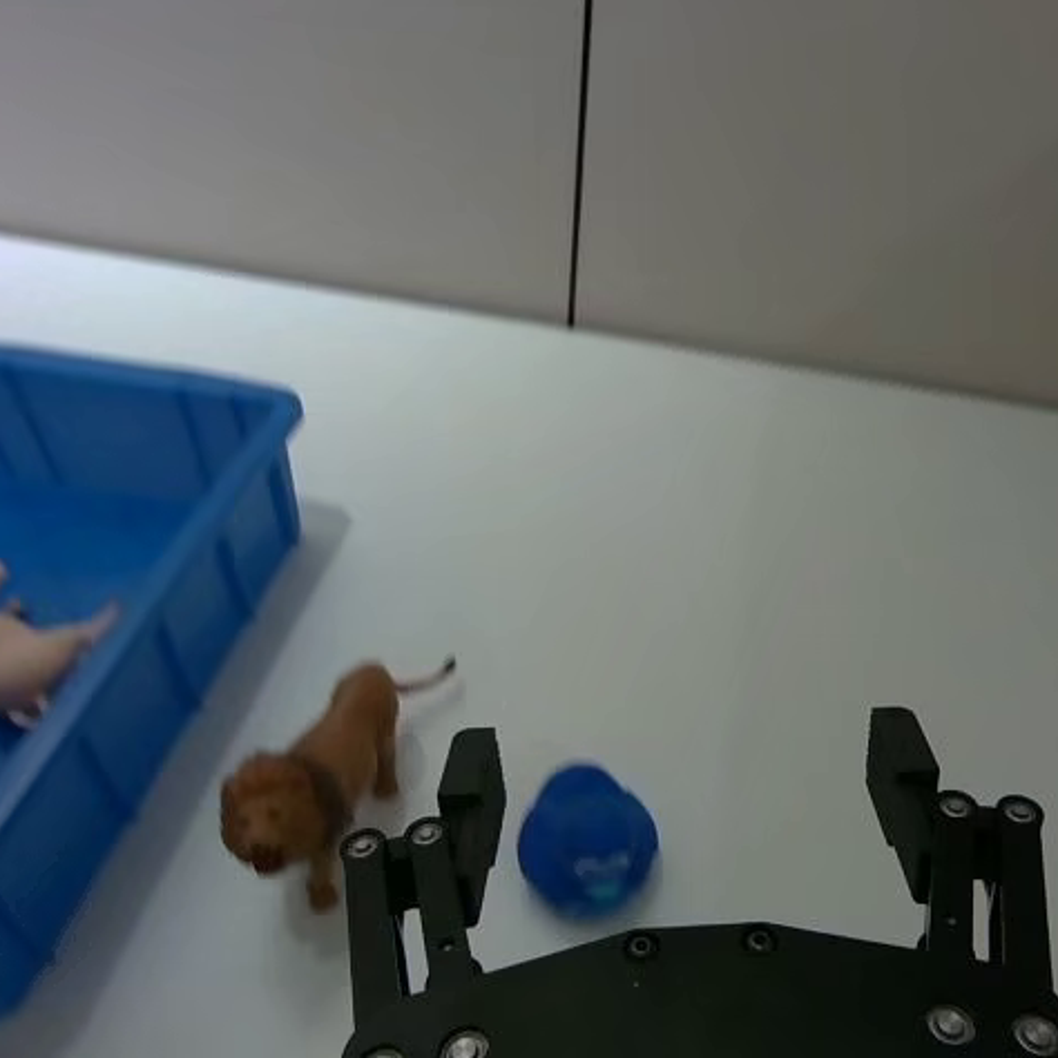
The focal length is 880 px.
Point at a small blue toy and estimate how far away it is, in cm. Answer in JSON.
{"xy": [588, 833], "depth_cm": 27.4}
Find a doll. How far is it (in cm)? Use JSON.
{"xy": [5, 650], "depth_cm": 30.6}
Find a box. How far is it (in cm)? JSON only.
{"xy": [172, 391], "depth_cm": 36.9}
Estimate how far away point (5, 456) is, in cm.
40.0
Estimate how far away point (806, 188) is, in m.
0.511
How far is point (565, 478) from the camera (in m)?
0.464
